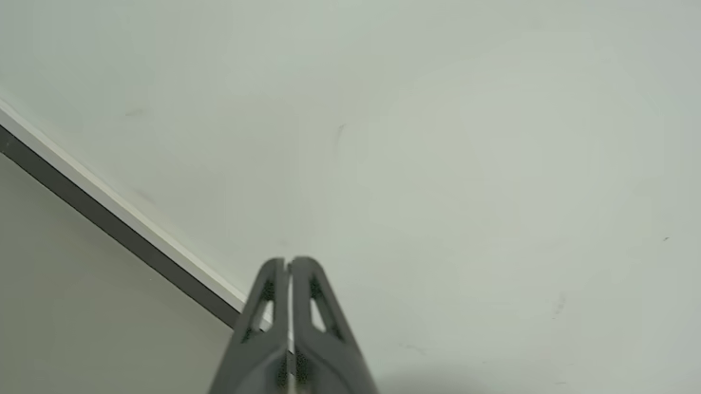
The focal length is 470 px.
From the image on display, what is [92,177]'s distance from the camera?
625 millimetres

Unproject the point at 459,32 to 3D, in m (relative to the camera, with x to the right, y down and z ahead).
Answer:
(0.117, -0.179, 0.546)

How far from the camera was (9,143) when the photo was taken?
0.595 m

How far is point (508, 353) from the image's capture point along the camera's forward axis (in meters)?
0.786

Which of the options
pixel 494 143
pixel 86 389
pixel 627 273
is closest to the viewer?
pixel 86 389

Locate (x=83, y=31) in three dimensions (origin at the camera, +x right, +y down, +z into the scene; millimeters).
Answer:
(-323, -203, 534)

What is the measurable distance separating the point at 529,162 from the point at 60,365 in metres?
0.628

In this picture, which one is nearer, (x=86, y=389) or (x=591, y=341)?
(x=86, y=389)

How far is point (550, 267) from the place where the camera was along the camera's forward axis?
0.700 metres

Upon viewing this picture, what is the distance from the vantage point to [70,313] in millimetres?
541

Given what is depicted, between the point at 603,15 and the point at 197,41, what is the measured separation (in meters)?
0.445

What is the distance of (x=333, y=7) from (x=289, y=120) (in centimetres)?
14.0

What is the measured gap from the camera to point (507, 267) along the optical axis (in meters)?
0.701

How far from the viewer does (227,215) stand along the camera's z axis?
66.0 cm

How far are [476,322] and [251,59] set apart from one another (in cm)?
52.1

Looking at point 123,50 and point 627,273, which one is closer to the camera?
point 123,50

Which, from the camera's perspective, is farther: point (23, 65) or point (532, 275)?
point (532, 275)

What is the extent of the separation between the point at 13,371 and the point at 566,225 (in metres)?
0.709

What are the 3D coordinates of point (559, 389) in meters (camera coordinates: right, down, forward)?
(0.359, 0.333, 0.825)

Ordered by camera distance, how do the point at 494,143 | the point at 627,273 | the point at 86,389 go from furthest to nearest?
the point at 627,273
the point at 494,143
the point at 86,389

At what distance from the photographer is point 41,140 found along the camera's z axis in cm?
59.0

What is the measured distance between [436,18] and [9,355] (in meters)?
0.605

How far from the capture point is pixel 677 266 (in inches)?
27.39
